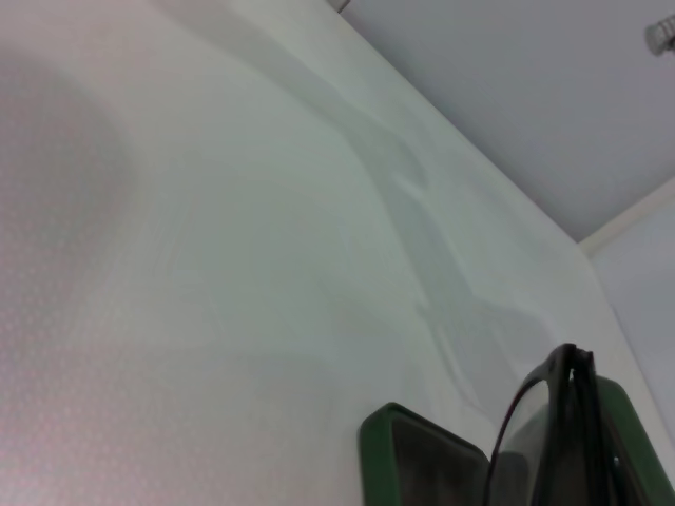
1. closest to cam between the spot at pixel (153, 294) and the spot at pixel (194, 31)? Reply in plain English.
Looking at the spot at pixel (153, 294) and the spot at pixel (194, 31), what sits nearer the lens is the spot at pixel (153, 294).
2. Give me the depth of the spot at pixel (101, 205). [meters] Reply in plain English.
From the lens, the spot at pixel (101, 205) is about 0.217 meters away.
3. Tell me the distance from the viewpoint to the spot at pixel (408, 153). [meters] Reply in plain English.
The photo places the spot at pixel (408, 153) at a depth of 0.470 meters.
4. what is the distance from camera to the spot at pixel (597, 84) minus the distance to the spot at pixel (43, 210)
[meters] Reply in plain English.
Behind the spot at pixel (43, 210), at a greater camera distance, sits the spot at pixel (597, 84), by 0.378 meters.
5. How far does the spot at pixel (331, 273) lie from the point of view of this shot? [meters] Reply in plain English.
The camera's distance to the spot at pixel (331, 273) comes out to 0.295 meters.
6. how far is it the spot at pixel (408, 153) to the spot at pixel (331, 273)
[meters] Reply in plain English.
The vector from the spot at pixel (408, 153) to the spot at pixel (331, 273) has a length of 0.201 meters.
